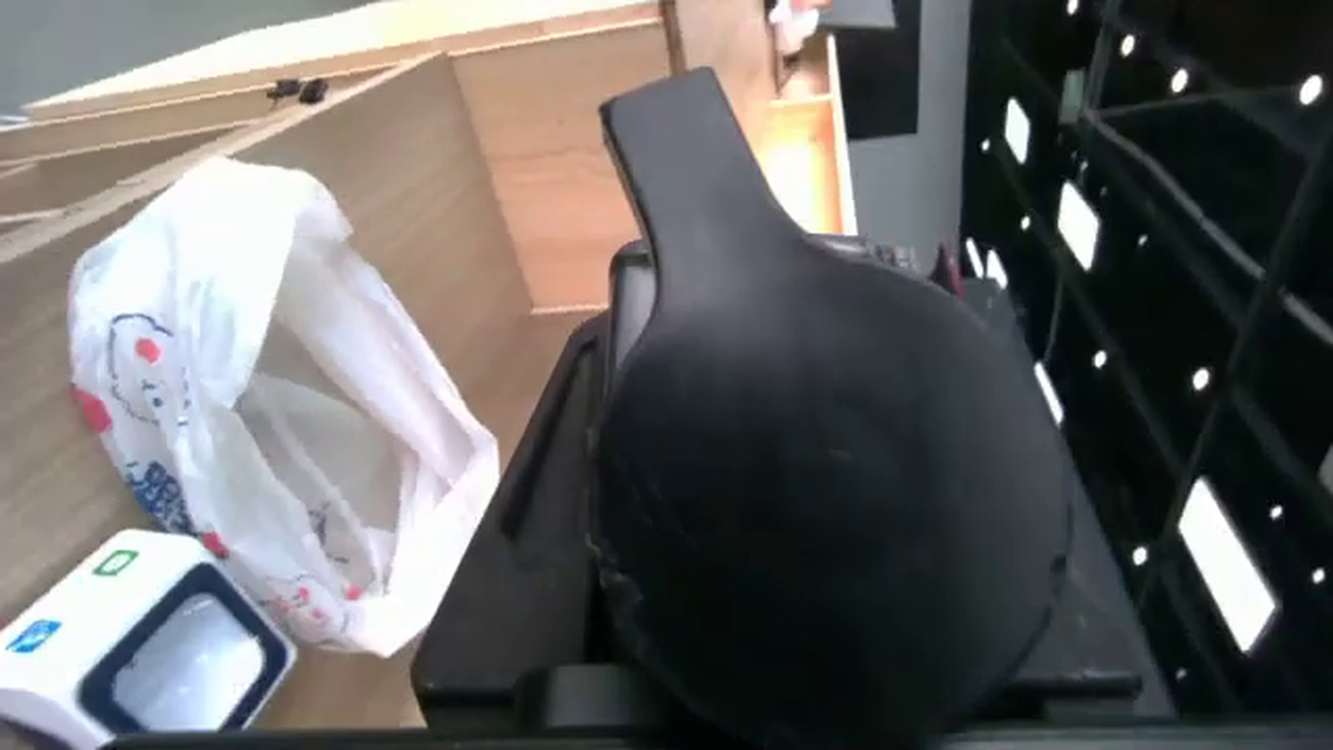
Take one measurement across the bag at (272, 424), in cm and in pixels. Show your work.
True span ≈ 20.7 cm
Edge pixels: (145, 510), (417, 328)
Apparent span = √((417 − 145)² + (510 − 328)²) = 327 px
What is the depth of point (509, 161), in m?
0.796
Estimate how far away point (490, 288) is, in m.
0.817
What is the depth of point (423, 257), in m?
0.680
